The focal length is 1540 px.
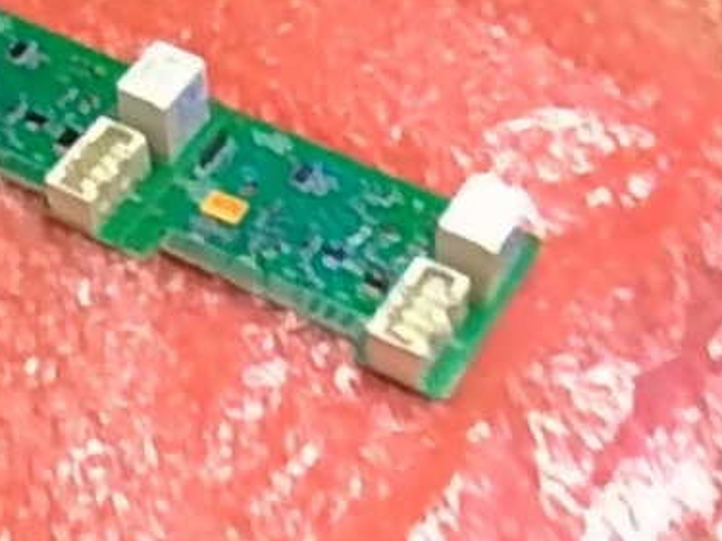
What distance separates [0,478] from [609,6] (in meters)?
0.227

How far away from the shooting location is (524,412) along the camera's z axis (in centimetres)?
37.1

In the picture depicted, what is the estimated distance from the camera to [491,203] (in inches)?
15.69

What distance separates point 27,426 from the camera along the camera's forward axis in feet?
1.238

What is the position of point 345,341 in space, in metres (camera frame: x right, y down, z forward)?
(-0.004, 0.018, 0.399)

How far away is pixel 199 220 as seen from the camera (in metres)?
0.422

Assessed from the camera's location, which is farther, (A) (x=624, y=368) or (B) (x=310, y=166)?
(B) (x=310, y=166)

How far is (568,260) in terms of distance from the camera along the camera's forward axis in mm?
418

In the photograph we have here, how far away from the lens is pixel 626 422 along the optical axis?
37.5 cm

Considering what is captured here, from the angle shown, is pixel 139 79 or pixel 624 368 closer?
pixel 624 368

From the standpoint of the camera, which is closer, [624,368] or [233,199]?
[624,368]

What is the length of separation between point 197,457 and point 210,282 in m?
0.056

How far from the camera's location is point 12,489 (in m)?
0.365

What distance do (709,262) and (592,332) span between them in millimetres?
35

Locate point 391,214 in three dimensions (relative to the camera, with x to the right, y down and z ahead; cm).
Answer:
(0.8, -1.5, 42.4)

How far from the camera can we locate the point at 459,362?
1.291ft

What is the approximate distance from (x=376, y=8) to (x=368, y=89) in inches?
1.35

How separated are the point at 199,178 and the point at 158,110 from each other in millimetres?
23

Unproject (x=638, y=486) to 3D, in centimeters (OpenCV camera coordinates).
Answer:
(6.5, 5.1, 36.6)

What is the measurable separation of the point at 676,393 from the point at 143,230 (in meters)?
0.148

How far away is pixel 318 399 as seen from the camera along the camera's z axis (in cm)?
38.9
